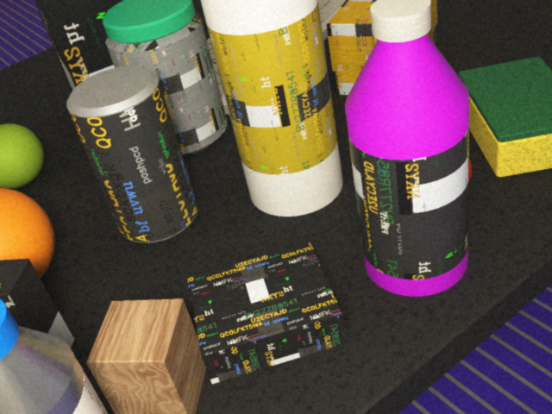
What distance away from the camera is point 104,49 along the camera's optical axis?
589mm

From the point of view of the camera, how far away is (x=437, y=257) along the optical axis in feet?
1.302

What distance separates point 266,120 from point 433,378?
19.8cm

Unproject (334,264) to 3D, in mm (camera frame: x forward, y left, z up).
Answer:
(452, -40, -40)

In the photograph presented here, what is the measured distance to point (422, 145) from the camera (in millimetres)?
345

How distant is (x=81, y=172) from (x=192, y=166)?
4.35 inches

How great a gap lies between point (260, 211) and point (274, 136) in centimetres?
7.8

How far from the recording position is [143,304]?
1.206ft

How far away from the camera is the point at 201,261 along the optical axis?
478 millimetres

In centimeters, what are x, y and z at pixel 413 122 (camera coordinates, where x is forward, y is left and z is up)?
(33.9, -7.1, 4.4)

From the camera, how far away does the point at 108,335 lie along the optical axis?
1.162 feet

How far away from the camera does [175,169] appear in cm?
47.9

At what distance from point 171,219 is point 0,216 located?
12.0 cm

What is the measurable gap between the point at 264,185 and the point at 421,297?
0.144m

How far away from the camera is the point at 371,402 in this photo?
14.30 inches

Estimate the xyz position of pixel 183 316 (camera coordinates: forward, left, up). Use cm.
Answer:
(36.6, 5.2, -6.1)

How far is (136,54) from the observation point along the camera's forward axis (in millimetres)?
526

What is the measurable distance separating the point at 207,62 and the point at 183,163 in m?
0.117
